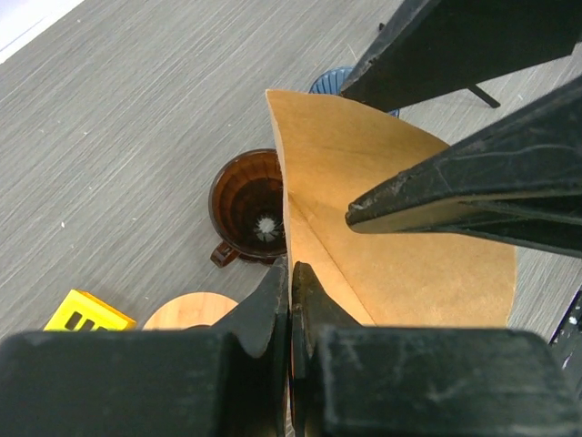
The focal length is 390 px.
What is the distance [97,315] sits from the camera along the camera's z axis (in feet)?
1.222

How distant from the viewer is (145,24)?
1.680ft

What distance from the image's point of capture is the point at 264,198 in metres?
0.427

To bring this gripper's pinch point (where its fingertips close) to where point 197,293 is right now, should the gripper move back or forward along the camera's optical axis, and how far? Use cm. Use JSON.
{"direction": "forward", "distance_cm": 24.1}

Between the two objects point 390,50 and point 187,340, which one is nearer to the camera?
point 187,340

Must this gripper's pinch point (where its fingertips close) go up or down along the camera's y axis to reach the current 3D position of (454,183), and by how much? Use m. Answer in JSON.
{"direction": "up", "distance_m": 0.026}

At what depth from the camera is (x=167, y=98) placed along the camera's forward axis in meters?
0.482

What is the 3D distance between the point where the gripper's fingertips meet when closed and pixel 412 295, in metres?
0.051

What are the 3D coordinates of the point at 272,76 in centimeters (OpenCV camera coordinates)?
(-2.3, -17.9, 49.9)

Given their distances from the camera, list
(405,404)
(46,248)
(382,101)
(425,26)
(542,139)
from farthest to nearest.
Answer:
(46,248)
(382,101)
(425,26)
(542,139)
(405,404)

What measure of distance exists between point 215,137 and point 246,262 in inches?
6.12

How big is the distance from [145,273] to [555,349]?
0.451 metres

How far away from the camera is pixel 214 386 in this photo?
0.033 metres

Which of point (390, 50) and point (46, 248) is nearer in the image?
point (390, 50)

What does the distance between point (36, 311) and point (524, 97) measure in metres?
0.632

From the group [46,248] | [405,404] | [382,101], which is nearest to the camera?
[405,404]

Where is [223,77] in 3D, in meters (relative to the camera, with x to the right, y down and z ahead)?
(-0.085, -0.176, 0.494)

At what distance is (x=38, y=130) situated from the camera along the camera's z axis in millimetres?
461

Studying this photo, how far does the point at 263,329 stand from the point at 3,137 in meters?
0.510

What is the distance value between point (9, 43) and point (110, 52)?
4.87 inches

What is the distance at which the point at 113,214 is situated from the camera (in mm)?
436

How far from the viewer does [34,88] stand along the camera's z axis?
47.6 centimetres

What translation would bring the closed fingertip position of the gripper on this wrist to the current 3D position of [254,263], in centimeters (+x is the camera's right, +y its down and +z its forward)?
(-4.0, 3.0, 27.9)

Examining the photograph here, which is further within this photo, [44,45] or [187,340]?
[44,45]

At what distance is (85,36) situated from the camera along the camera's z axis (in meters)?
0.501

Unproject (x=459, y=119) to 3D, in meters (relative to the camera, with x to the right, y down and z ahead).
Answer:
(0.215, -0.125, 0.495)

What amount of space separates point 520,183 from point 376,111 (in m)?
0.055
